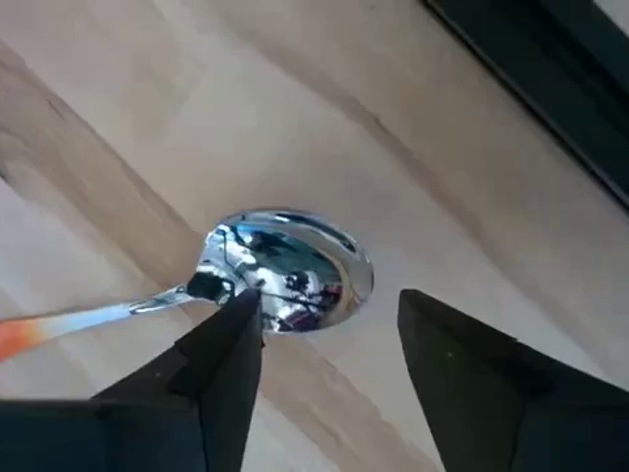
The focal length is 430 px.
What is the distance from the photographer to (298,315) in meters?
0.130

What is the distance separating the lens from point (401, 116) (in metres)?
0.122

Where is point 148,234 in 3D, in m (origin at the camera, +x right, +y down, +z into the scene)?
(-0.060, -0.001, 0.152)

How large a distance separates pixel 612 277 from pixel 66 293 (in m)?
0.190

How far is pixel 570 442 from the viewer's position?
5.3 centimetres

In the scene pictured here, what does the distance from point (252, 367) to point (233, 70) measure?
0.289 ft

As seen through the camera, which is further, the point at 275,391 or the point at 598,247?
the point at 275,391

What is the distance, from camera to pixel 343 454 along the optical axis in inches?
6.31

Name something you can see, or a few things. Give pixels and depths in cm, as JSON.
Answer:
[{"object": "spoon", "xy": [286, 278], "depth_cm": 12.7}]

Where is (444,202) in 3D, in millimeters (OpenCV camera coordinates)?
(38, -10, 127)

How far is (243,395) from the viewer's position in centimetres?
8.2

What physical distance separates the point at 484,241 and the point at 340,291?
0.146 ft

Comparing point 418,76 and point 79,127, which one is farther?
point 79,127

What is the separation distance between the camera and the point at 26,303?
175 mm

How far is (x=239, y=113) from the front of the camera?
0.132 meters

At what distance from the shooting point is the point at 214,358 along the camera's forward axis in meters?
0.069

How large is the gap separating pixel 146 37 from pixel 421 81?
0.281ft

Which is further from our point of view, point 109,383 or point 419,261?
point 109,383
